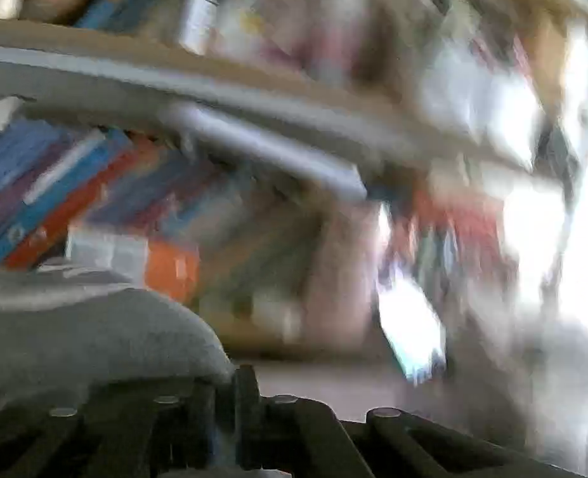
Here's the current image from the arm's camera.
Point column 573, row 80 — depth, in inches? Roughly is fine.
27 in
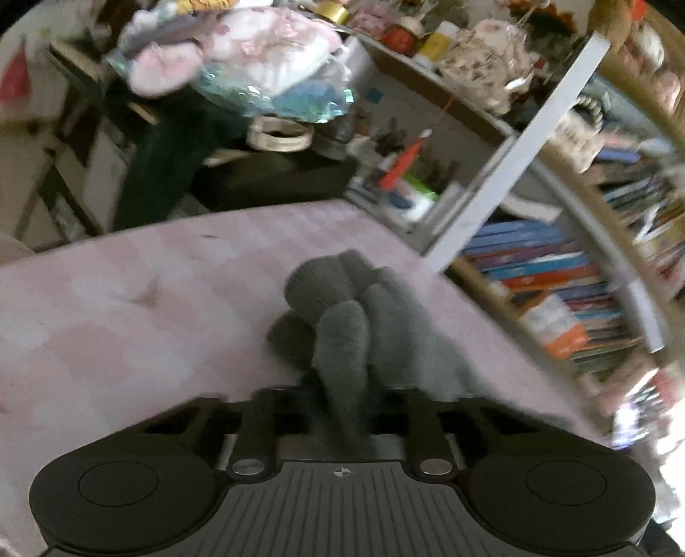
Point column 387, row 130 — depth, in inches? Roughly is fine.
26 in
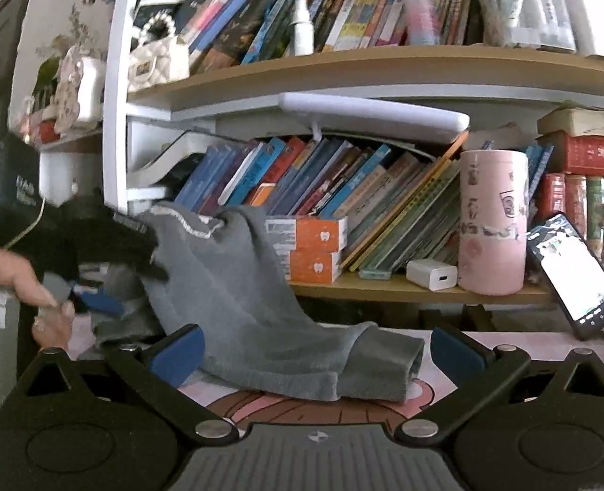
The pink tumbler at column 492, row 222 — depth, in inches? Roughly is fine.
13 in
